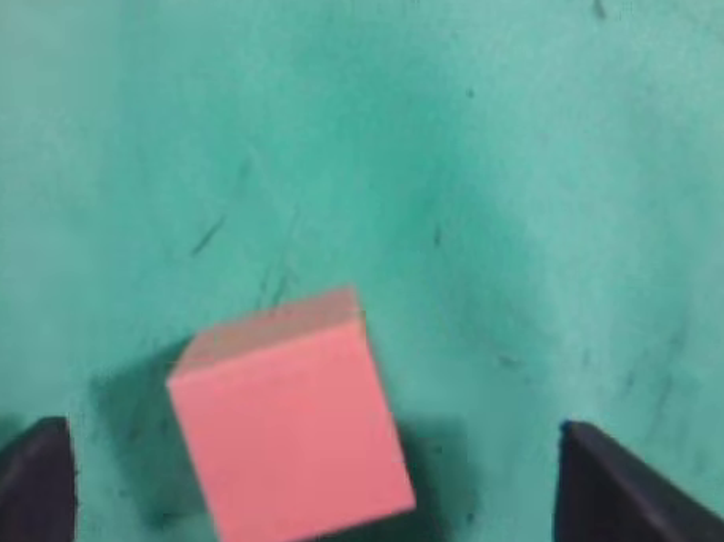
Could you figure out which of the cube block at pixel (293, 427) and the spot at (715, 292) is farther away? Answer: the spot at (715, 292)
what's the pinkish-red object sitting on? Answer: It's sitting on a green surface with dark scuff marks.
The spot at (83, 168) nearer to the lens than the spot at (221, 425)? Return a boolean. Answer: false
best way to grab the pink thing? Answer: Rotate the gripper to match its tilt, then close on two opposite flat sides.
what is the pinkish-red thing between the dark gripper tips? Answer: a cube-shaped block
